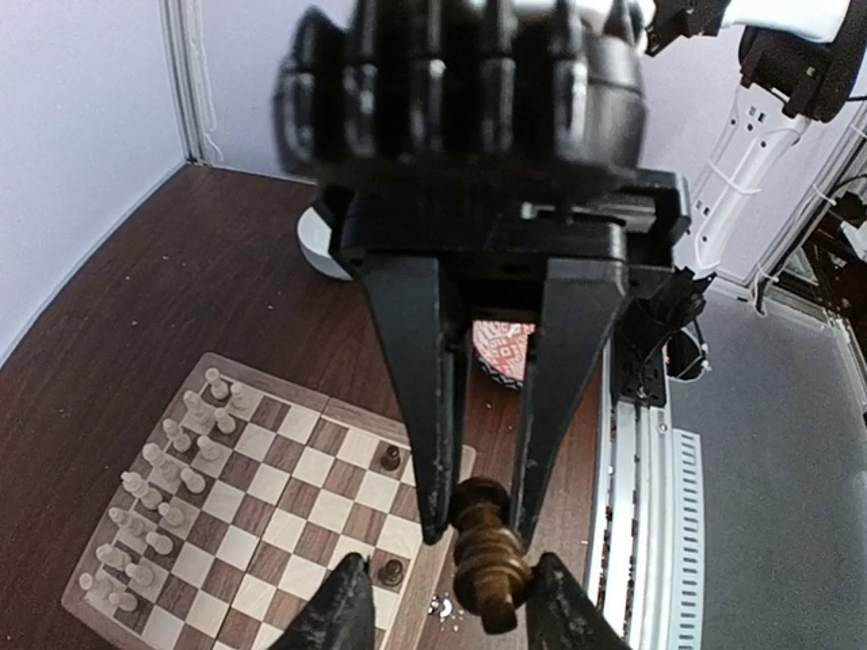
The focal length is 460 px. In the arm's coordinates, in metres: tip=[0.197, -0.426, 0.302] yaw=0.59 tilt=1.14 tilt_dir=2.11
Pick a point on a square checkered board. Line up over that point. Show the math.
Square checkered board: pixel (300, 494)
Where the gripper would land: (451, 574)
Gap right in the picture ≈ -0.095 m
Gap up in the picture ≈ 0.107 m
Picture right, in the arm's axes = (cos(yaw), sin(yaw)) = (cos(0.59), sin(0.59)) = (0.831, 0.556)
Picture up, in the arm's axes = (-sin(yaw), cos(yaw)) = (-0.556, 0.831)
Move = gap right · picture right + gap up · picture up = -0.095 · (0.831, 0.556) + 0.107 · (-0.556, 0.831) = (-0.138, 0.036) m
New position = tip + move = (0.197, -0.426) + (-0.138, 0.036) = (0.059, -0.390) m
Length of the move = √((-0.138)² + 0.036²) = 0.143 m
Lined up already (within 0.02 m)? 0.143 ≥ 0.02, so no
